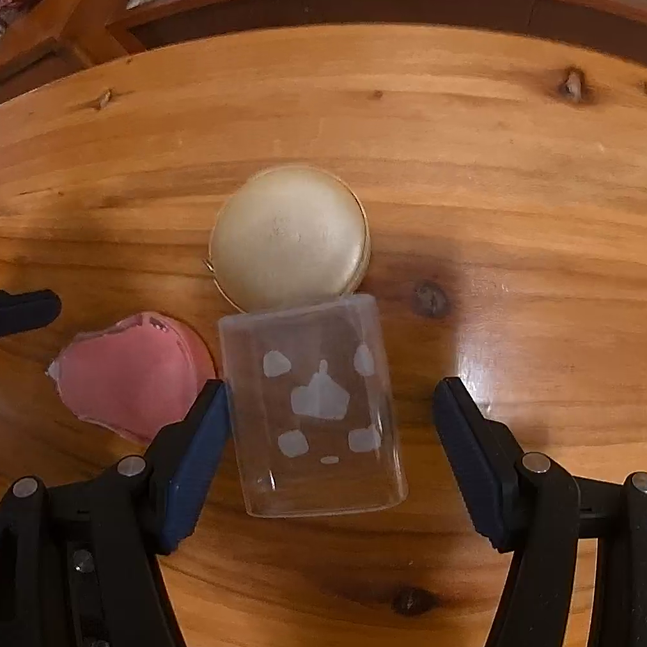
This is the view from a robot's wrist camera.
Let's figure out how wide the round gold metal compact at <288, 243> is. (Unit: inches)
Around 2.0 inches
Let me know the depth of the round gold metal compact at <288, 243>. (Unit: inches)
Around 4.6 inches
